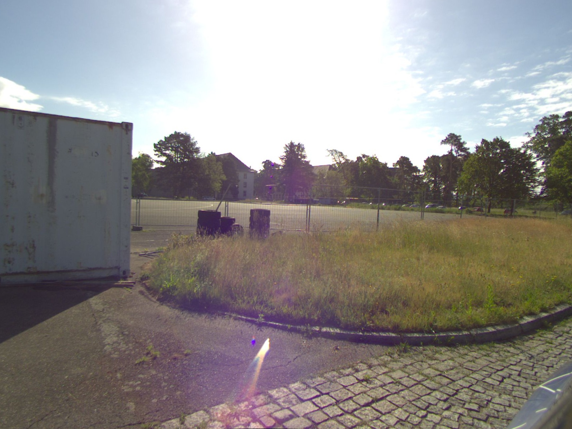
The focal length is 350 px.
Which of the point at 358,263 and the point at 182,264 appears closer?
the point at 182,264

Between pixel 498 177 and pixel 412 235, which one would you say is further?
pixel 498 177

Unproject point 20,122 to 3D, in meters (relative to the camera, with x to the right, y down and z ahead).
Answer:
(-3.99, -1.33, 5.09)

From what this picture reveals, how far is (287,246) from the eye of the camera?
29.7 feet

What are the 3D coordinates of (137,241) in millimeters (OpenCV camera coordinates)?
(-4321, 756, 10084)

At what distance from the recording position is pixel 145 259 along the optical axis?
7685mm

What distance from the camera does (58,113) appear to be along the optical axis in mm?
5351

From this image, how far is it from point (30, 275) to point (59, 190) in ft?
4.39

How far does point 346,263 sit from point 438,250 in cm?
439

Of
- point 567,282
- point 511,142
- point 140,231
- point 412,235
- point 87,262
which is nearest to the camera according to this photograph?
point 87,262

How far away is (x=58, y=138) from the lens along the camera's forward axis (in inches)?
211

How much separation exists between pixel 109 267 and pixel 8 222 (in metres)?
1.61

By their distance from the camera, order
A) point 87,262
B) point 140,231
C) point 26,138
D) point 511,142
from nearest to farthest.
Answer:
point 26,138 → point 87,262 → point 140,231 → point 511,142

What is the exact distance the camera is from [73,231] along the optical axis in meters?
5.58

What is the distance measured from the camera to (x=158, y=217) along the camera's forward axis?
1917cm

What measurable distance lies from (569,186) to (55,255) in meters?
56.8

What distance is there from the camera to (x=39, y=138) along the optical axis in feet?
17.2

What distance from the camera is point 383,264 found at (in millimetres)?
6674

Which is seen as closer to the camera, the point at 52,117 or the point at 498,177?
the point at 52,117

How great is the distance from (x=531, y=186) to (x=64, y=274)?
58.1 m

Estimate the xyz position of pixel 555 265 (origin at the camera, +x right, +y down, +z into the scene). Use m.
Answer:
(5.52, 1.01, 7.65)

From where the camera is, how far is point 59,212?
5462 mm

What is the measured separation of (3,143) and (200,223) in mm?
4674
